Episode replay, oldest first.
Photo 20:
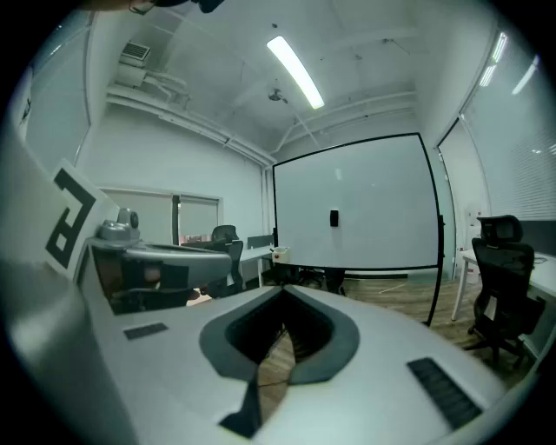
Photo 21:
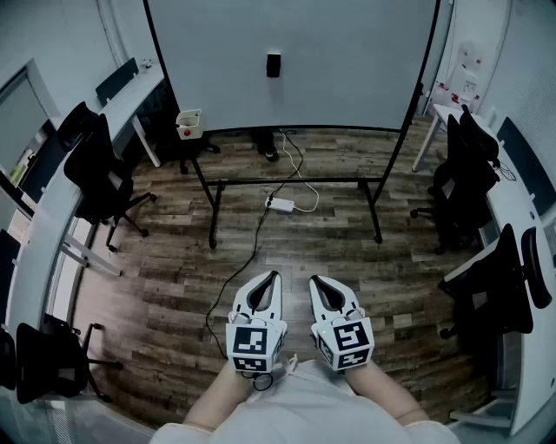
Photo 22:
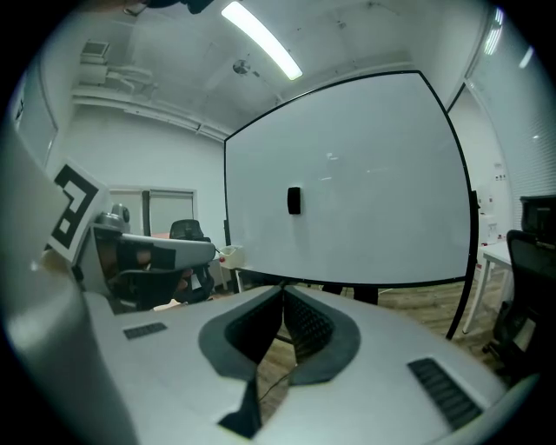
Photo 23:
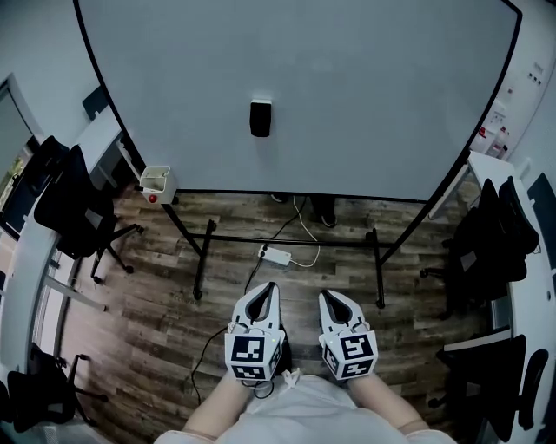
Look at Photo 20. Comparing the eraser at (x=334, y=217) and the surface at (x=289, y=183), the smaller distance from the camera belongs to the eraser at (x=334, y=217).
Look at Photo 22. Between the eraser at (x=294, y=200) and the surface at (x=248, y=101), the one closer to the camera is the eraser at (x=294, y=200).
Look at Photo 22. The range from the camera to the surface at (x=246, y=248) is 71 cm.
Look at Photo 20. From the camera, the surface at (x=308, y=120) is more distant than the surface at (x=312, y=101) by 91 cm.
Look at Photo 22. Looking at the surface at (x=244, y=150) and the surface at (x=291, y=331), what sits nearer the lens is the surface at (x=291, y=331).
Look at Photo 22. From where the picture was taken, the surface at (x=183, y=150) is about 177 cm away.
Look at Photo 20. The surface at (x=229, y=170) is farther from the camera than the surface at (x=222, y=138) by 50 cm.
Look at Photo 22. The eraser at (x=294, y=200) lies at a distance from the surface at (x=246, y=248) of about 39 cm.
